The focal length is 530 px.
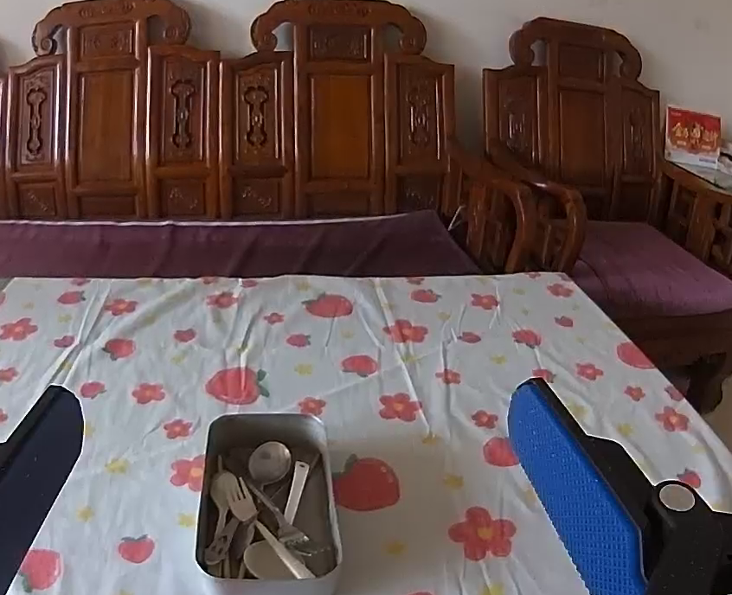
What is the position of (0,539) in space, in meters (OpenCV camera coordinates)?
(-0.060, 0.044, 0.069)

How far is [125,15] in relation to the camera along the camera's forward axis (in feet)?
4.202

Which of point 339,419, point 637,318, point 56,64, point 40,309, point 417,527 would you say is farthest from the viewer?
point 56,64

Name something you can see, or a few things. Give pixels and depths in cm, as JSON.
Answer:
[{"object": "rectangular metal tin", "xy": [268, 507], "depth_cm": 48.0}, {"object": "purple cushion", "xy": [125, 247], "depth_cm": 125.7}, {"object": "tablecloth", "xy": [385, 342], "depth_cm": 78.6}, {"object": "matching armchair", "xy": [601, 169], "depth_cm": 163.2}, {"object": "carved wooden bench", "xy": [169, 135], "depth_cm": 141.6}]

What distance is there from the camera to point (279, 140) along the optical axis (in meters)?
1.471

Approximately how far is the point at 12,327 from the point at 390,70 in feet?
3.995

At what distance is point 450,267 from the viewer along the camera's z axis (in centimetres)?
126.6

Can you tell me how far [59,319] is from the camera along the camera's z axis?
0.755 meters

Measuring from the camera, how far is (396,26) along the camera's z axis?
141.7 cm

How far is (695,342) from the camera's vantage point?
1.236 metres

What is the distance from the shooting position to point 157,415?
60.1 cm

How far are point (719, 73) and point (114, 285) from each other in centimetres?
219.3

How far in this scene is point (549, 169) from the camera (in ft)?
5.272

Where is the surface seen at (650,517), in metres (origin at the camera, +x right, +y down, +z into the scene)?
(0.048, 0.037, 0.075)

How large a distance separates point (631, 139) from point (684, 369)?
784 mm

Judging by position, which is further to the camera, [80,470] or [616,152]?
[616,152]

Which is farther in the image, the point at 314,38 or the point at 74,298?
the point at 314,38

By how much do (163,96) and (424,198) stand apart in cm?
83.6
